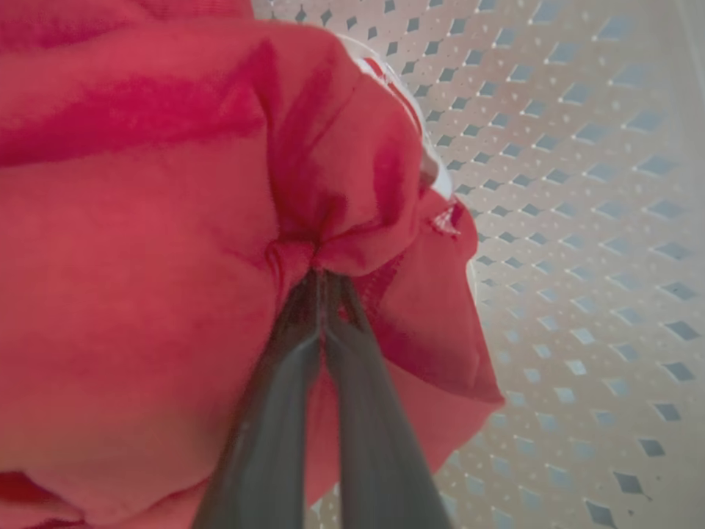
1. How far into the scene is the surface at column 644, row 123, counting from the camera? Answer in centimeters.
roughly 10.9cm
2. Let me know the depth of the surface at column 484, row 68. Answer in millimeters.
roughly 141mm
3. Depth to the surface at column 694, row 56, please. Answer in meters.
roughly 0.089m
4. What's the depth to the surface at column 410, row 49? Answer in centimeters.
roughly 15.5cm
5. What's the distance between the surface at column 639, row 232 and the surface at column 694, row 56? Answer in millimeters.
roughly 56mm
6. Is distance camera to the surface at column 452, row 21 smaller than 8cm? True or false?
false
